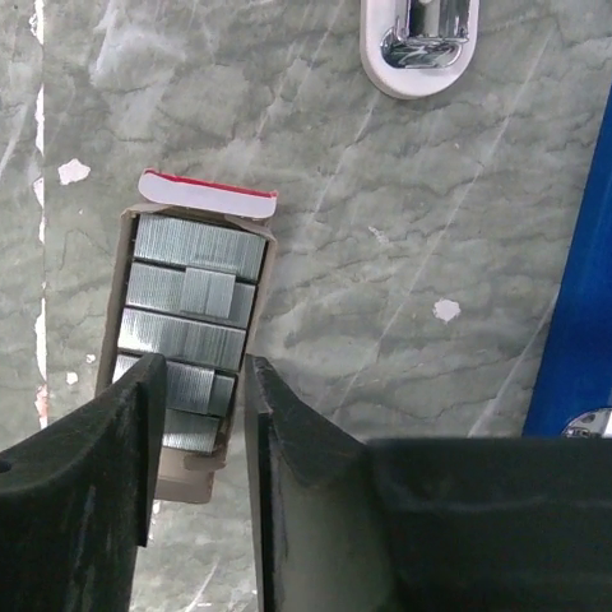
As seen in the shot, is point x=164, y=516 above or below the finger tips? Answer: below
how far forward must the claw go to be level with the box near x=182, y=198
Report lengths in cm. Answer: 3 cm
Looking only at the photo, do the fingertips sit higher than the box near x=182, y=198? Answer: nope
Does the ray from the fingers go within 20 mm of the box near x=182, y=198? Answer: nope
